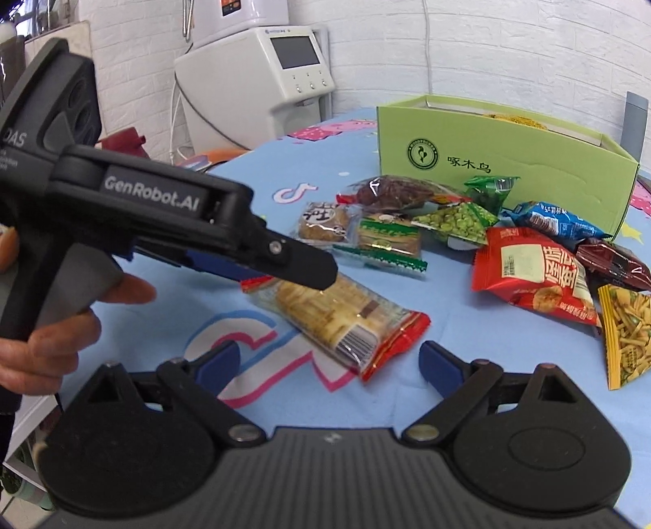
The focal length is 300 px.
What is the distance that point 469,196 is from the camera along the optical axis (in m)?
0.25

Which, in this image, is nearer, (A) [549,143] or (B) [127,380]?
(B) [127,380]

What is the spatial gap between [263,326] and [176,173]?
0.13 meters

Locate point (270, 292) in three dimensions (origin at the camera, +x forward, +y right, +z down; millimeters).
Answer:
(182, -33, 17)

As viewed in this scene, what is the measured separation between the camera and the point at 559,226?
7.25 inches

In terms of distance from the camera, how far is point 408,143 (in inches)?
11.68

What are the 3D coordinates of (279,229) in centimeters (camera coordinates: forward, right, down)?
(27.8, -4.3, -3.2)

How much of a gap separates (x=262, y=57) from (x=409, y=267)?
2.195 feet

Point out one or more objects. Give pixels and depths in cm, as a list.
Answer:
- open green box (505, 162): 24.3 cm

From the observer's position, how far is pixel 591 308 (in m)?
0.13

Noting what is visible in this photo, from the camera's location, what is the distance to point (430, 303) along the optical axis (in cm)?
18.6

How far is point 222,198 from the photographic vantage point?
8.5cm

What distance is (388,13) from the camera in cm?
57.6

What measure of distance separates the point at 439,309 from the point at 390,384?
0.06m

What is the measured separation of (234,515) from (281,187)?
0.36m

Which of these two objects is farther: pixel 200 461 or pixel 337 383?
pixel 337 383

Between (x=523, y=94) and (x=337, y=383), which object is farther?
(x=523, y=94)

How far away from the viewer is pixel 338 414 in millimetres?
135
